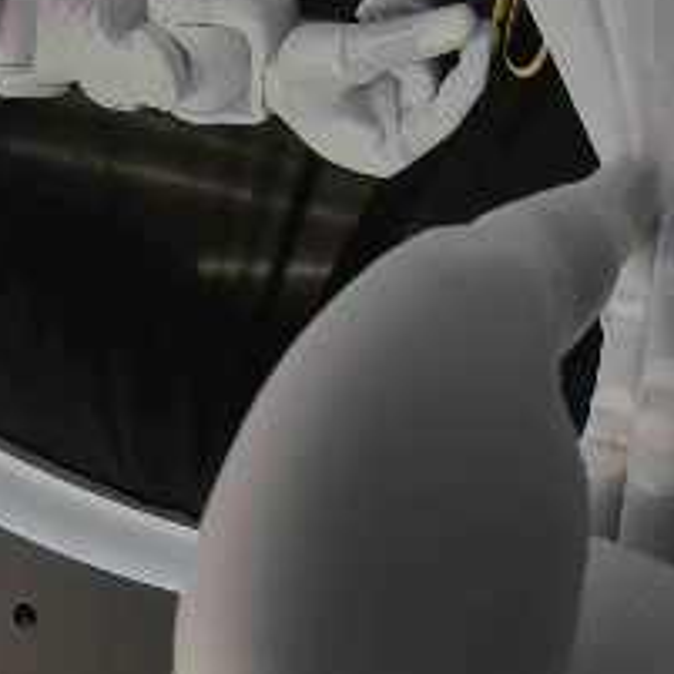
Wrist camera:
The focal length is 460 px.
How far back from the lens is the spot at (206, 279)?
Answer: 1.27 meters
Estimate the camera's range to the spot at (347, 243).
Answer: 1.26 meters
If I'm looking through this camera, how far away is the spot at (155, 407)?
Answer: 1.39 meters
In three-dimensional space, how far apart are the spot at (152, 263) and the spot at (347, 212)?
Answer: 0.53 meters
